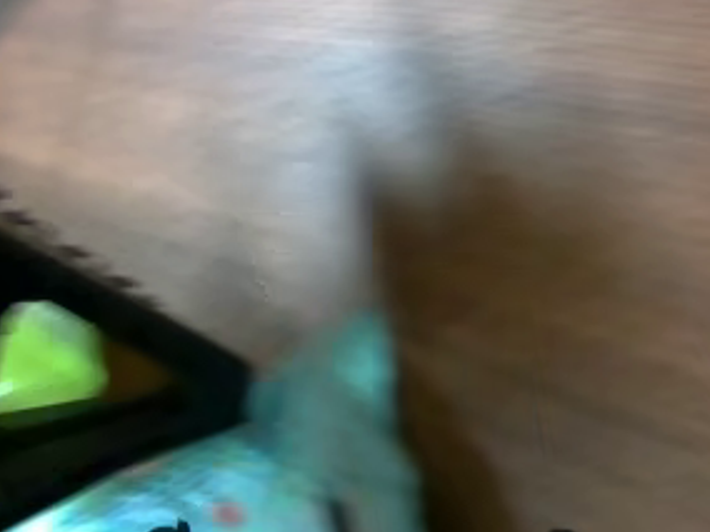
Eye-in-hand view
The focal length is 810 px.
Checking: how far is the spot at pixel [346, 268] from my camera right now?
Answer:
approximately 7.7 in
Checking: how far is the spot at pixel [461, 191] from my camera right now?
Answer:
approximately 7.2 in
Checking: how far is the spot at pixel [633, 490] from my camera right now?
Answer:
approximately 5.9 in
Checking: how far is the spot at pixel [298, 173] from my camera right now?
Answer:
approximately 8.2 in
Checking: how far is the spot at pixel [701, 251] from my camera right now?
Answer:
approximately 6.0 in
Checking: how far is the spot at pixel [498, 330] from my camera right now?
Answer:
approximately 6.7 in
